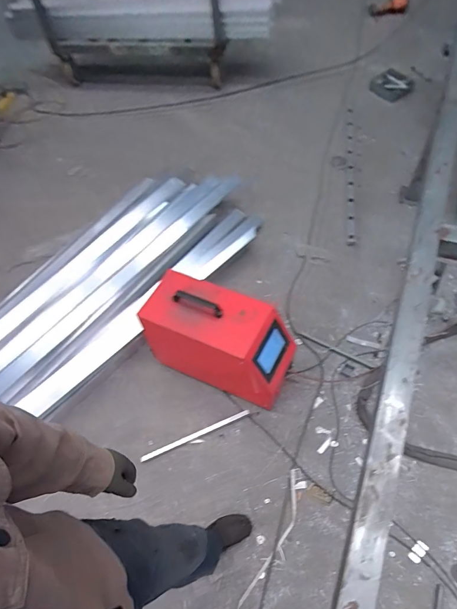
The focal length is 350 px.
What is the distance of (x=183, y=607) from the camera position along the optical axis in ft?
3.199

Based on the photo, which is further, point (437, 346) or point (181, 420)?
point (437, 346)

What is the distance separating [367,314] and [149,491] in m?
1.267

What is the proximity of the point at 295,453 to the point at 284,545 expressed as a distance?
34.8 centimetres

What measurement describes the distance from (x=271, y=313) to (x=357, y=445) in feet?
2.058

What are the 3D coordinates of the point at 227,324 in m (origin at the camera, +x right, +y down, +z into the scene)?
(0.000, 0.098, 1.331)

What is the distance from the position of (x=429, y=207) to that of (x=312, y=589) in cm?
139.5

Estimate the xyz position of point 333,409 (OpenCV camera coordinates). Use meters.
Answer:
(0.450, 0.456, 1.411)

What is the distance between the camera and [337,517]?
114.0 cm

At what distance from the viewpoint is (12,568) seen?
7.80 inches

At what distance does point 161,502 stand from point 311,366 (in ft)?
2.804

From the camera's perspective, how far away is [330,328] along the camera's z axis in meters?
1.666

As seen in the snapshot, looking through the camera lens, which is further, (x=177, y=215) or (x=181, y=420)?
(x=177, y=215)

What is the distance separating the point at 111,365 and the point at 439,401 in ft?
4.723

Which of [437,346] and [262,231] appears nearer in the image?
[437,346]

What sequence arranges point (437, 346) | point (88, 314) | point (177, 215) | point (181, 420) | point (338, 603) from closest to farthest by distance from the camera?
point (338, 603)
point (181, 420)
point (437, 346)
point (88, 314)
point (177, 215)

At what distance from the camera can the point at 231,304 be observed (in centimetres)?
132.5

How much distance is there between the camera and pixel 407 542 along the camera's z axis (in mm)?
1071

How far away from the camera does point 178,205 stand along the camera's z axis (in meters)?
2.043

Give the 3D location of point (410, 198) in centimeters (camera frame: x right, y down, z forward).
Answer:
(106.7, -55.9, 221.4)

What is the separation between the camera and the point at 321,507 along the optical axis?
1.165 meters

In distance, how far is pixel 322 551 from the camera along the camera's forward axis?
3.507 feet

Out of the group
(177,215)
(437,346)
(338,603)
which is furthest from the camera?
(177,215)
